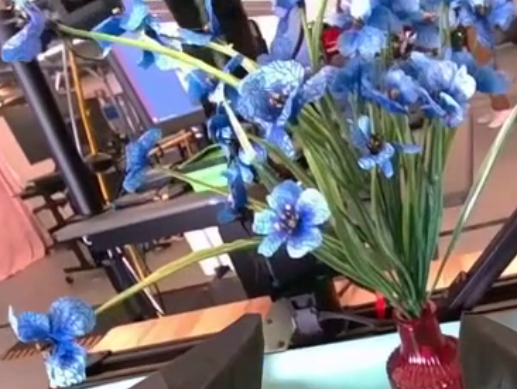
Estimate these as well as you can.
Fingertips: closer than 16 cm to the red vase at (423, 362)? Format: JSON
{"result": false}

